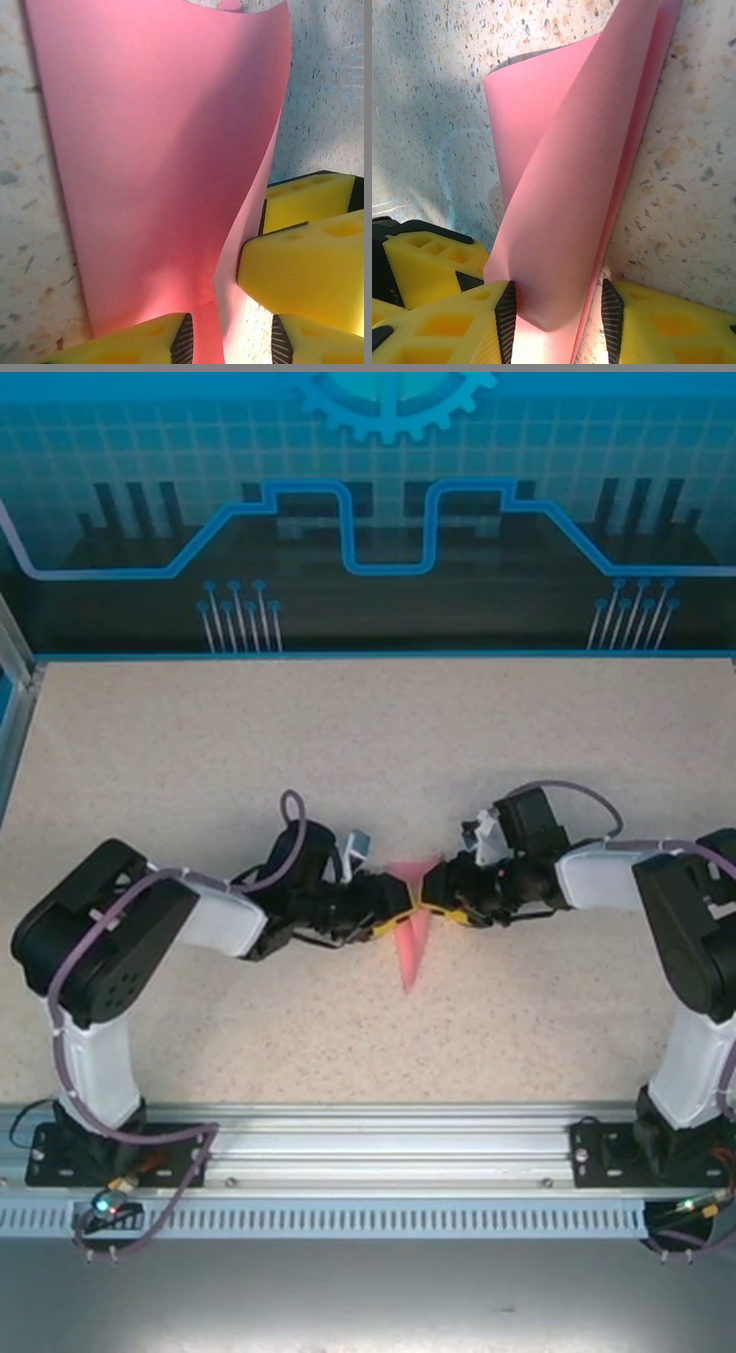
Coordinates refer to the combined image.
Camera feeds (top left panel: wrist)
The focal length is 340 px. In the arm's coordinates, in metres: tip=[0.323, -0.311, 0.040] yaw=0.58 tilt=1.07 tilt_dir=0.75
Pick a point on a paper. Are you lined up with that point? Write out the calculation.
Paper: pixel (159, 155)
Where the gripper would land if lowered vertically: (157, 301)
Gap right in the picture: about 0.006 m
Gap up in the picture: about 0.045 m
Picture right, in the arm's axes = (cos(yaw), sin(yaw)) = (cos(0.58), sin(0.58)) = (0.836, 0.548)
Picture up, in the arm's axes = (-sin(yaw), cos(yaw)) = (-0.548, 0.836)
Move = gap right * picture right + gap up * picture up = 0.006 * (0.836, 0.548) + 0.045 * (-0.548, 0.836) = (-0.020, 0.041) m
Target = tip + move = (0.323, -0.311) + (-0.020, 0.041) = (0.303, -0.270) m
Length of the move = sqrt((-0.020)^2 + 0.041^2) = 0.046 m
Lined up (within 0.02 m)? 0.046 >= 0.02, so no
